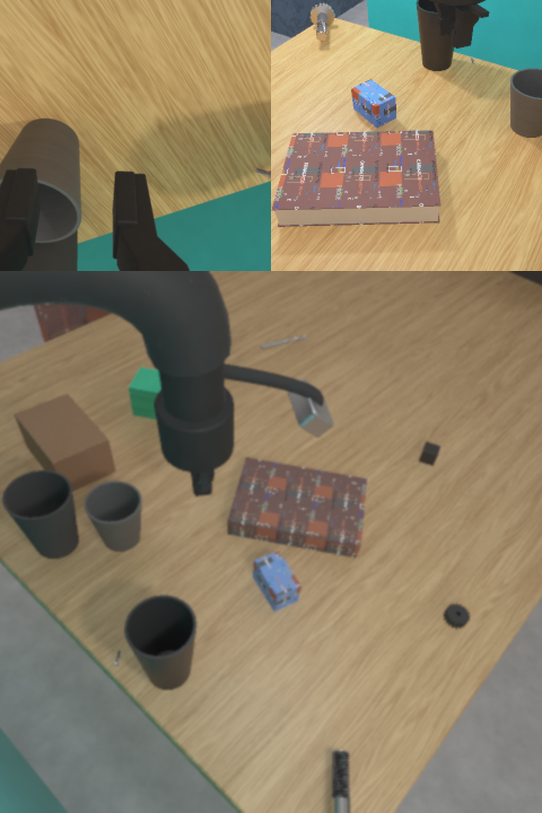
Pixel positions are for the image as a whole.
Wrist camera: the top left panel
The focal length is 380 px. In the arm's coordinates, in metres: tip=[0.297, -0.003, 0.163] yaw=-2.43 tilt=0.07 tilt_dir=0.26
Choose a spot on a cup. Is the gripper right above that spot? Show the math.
Cup: pixel (53, 170)
Where the gripper would land: (103, 23)
Offset right in the image ≈ -0.027 m
Offset up in the image ≈ -0.079 m
Image right, in the arm's axes = (cos(yaw), sin(yaw)) = (cos(-2.43), sin(-2.43)) = (-0.757, -0.653)
Image up, in the arm's axes = (-sin(yaw), cos(yaw)) = (0.653, -0.757)
Move = offset right × image right + offset up × image up = -0.027 × (-0.757, -0.653) + (-0.079) × (0.653, -0.757) = (-0.031, 0.077) m
Goal = tip + move = (0.297, -0.003) + (-0.031, 0.077) = (0.266, 0.074) m
Distance to move = √((-0.031)² + 0.077²) = 0.083 m
Lined up (within 0.02 m)? 0.083 ≥ 0.02, so no
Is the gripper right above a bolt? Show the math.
Bolt: pixel (265, 173)
Where the gripper would land: (103, 23)
Offset right in the image ≈ 0.143 m
Offset up in the image ≈ -0.125 m
Image right, in the arm's axes = (cos(yaw), sin(yaw)) = (cos(-2.43), sin(-2.43)) = (-0.757, -0.653)
Image up, in the arm's axes = (-sin(yaw), cos(yaw)) = (0.653, -0.757)
Move = offset right × image right + offset up × image up = 0.143 × (-0.757, -0.653) + (-0.125) × (0.653, -0.757) = (-0.190, 0.001) m
Goal = tip + move = (0.297, -0.003) + (-0.190, 0.001) = (0.107, -0.002) m
Distance to move = √((-0.190)² + 0.001²) = 0.190 m
Lined up (within 0.02 m)? 0.190 ≥ 0.02, so no
